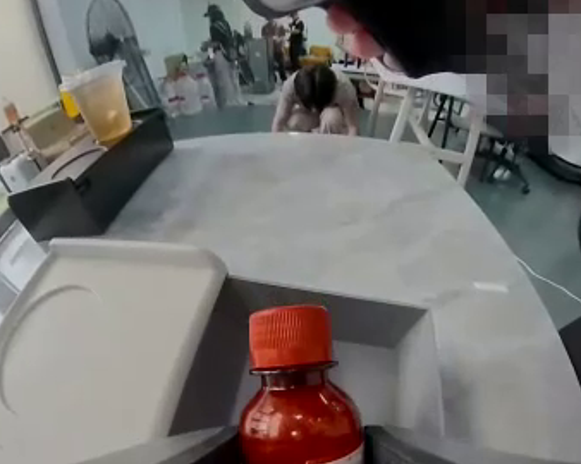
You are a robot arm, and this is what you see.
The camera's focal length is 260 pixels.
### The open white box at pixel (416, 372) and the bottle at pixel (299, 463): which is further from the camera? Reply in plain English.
As for the open white box at pixel (416, 372) and the bottle at pixel (299, 463), the farther away is the open white box.

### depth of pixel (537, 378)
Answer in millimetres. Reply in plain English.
Looking through the camera, pixel (537, 378) is about 139 mm away.

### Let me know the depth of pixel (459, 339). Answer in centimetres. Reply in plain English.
The range from the camera to pixel (459, 339) is 17.5 cm.

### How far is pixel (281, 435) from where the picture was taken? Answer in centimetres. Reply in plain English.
In camera coordinates, pixel (281, 435) has a depth of 6.6 cm.

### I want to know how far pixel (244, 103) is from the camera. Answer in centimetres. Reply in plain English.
From the viewpoint of this photo, pixel (244, 103) is 361.7 cm away.

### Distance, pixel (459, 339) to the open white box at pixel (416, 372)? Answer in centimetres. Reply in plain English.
The straight-line distance between pixel (459, 339) and the open white box at pixel (416, 372) is 7.8 cm.

